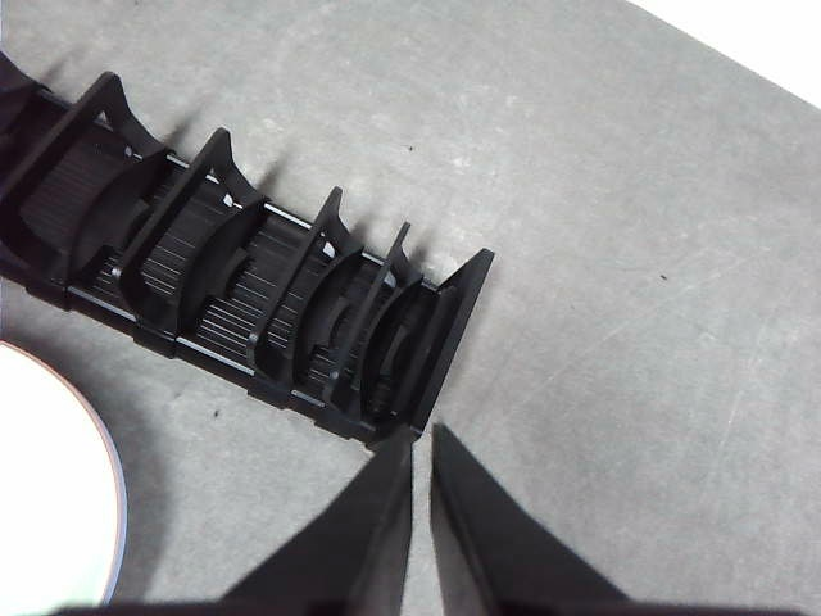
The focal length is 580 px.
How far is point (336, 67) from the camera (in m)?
0.451
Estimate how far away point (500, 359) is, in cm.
39.7
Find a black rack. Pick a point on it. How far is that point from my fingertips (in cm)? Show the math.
Where the fingertips would meet: at (425, 445), depth ≈ 12.3 cm
Black rack: at (295, 340), depth ≈ 33.4 cm
Ahead = object depth - fingertip depth = 33.4 - 12.3 = 21.1 cm
Right of the fingertips ≈ -7.3 cm
Down from the fingertips ≈ -1.0 cm
Straight-line distance = √(ahead² + right² + down²) = √(21.1² + (-7.3)² + (-1.0)²) = 22.3 cm
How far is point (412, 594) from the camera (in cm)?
32.8
